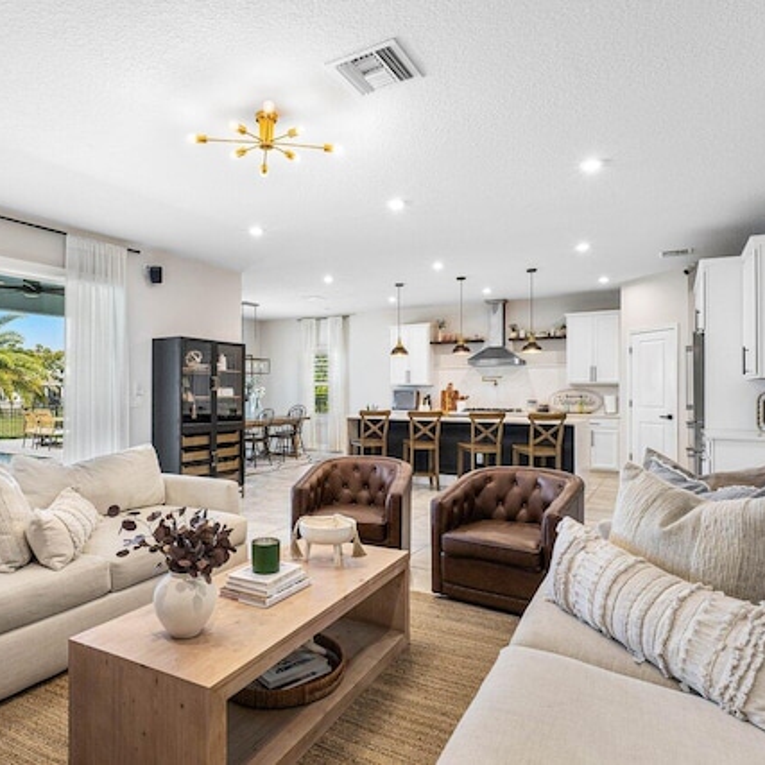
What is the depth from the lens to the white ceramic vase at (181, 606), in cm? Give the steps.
Opposite edges: (185, 573), (185, 639)
True size across the view ~ 20.1 cm
Size in pixels = 639 - 573 = 66 px
Focal length ~ 570 px
Depth = focal length * true size / size in pixels = 570 * 20.1 / 66 = 173.6 cm
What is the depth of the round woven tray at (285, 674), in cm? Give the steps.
Opposite edges: (241, 706), (334, 639)
True size across the view ~ 40.1 cm
Size in pixels = sqrt((334 - 241)**2 + (706 - 639)**2) = 115 px
Depth = focal length * true size / size in pixels = 570 * 40.1 / 115 = 198.8 cm
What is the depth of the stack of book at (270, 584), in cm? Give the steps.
Opposite edges: (221, 586), (309, 584)
True size across the view ~ 32.4 cm
Size in pixels = sqrt((309 - 221)**2 + (586 - 584)**2) = 88 px
Depth = focal length * true size / size in pixels = 570 * 32.4 / 88 = 209.9 cm
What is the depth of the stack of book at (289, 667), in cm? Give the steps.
Opposite edges: (254, 683), (328, 653)
True size across the view ~ 30.1 cm
Size in pixels = sqrt((328 - 254)**2 + (683 - 653)**2) = 80 px
Depth = focal length * true size / size in pixels = 570 * 30.1 / 80 = 214.5 cm
